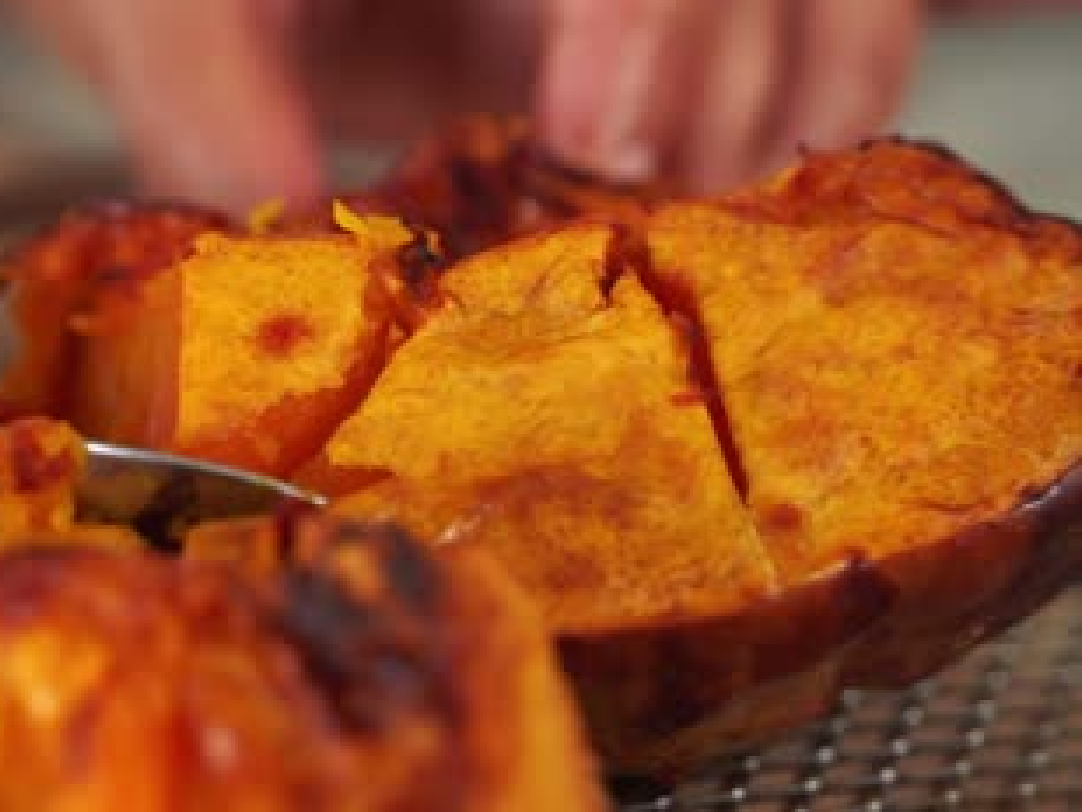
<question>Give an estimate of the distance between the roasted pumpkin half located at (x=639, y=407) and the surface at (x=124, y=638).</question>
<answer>About 10.3 centimetres</answer>
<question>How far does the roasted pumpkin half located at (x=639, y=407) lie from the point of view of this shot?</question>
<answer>About 41.0 centimetres</answer>
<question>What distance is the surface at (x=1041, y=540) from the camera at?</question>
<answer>About 41.3 centimetres</answer>
